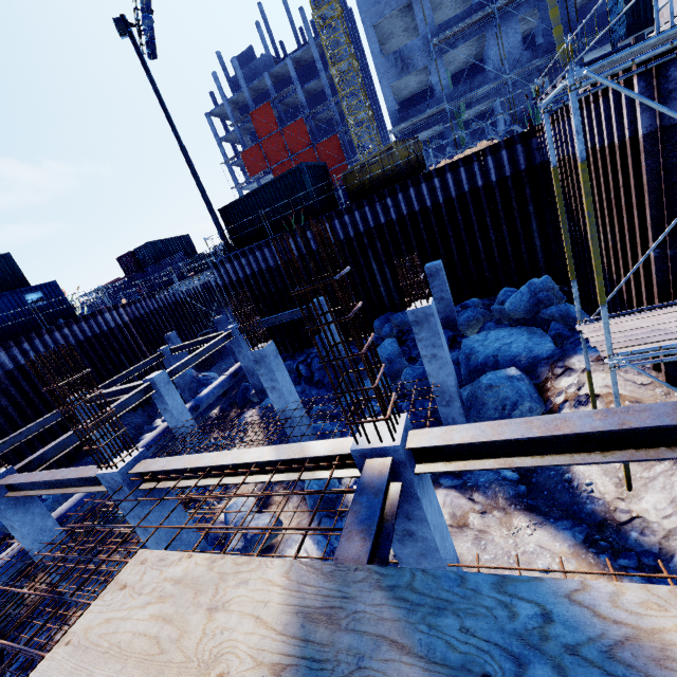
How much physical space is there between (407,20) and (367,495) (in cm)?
3626

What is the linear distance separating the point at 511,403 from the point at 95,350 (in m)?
21.8

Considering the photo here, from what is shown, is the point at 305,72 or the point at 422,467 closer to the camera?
the point at 422,467

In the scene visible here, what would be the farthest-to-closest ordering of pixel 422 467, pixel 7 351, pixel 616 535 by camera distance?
pixel 7 351 → pixel 616 535 → pixel 422 467

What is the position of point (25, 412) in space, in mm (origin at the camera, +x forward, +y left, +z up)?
(16359, 15107, -3553)

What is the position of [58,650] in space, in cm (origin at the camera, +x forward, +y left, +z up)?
(297, 246, -273)

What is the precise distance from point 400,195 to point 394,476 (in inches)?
506

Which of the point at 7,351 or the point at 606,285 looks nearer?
the point at 606,285

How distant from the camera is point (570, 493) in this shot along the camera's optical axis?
6539mm

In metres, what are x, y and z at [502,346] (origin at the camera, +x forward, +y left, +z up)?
(9.88, -4.80, -0.23)

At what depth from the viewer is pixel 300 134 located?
49.8 meters

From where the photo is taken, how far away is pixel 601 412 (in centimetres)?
328

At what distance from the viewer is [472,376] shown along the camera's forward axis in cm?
1018

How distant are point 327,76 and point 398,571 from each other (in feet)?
199

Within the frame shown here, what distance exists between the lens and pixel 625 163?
6504 mm

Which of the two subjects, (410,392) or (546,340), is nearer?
(546,340)

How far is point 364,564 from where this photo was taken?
8.91 ft

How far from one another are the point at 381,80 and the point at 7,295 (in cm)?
2859

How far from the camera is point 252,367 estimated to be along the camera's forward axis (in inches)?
674

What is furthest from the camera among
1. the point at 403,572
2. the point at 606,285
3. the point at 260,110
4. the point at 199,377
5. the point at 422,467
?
the point at 260,110

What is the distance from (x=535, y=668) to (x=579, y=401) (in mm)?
7327

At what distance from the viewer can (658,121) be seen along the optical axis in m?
5.34

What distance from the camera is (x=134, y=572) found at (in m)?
3.51
